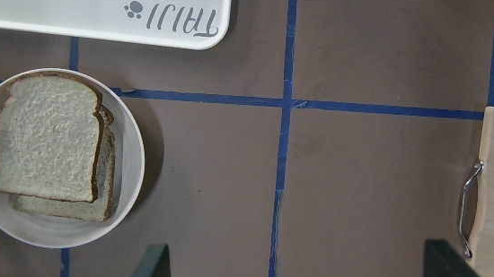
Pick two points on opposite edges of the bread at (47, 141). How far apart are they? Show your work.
Physical size ≈ 13.4 cm
Edges: (42, 197), (54, 73)
Size in pixels = √((54 − 42)² + (197 − 73)²) = 125 px
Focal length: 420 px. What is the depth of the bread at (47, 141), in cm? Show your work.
Distance = focal length × physical size ÷ size in pixels = 420 × 13.4 ÷ 125 = 45.0 cm
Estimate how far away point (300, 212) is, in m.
0.485
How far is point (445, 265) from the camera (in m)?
0.127
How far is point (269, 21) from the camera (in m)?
0.471
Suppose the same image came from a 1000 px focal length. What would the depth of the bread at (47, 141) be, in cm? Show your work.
Distance = focal length × physical size ÷ size in pixels = 1000 × 13.4 ÷ 125 = 107.2 cm
